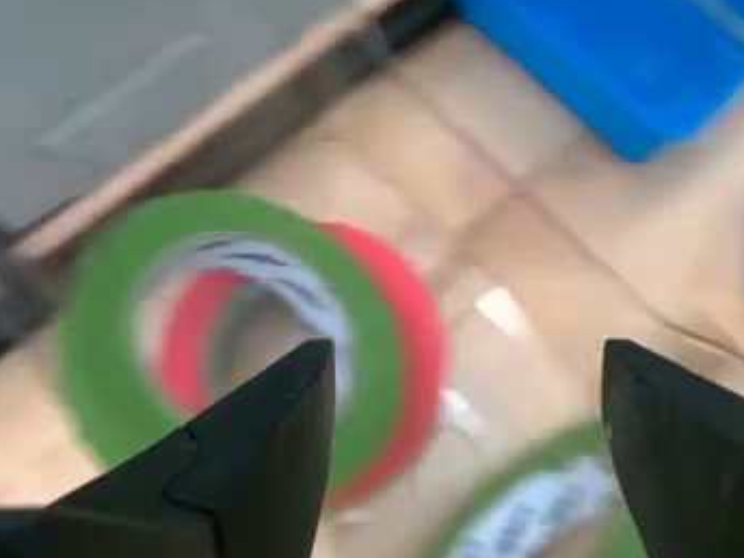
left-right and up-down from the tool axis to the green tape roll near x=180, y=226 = 0.092 m to the left, then 0.023 m down
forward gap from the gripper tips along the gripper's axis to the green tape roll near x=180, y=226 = 0.141 m
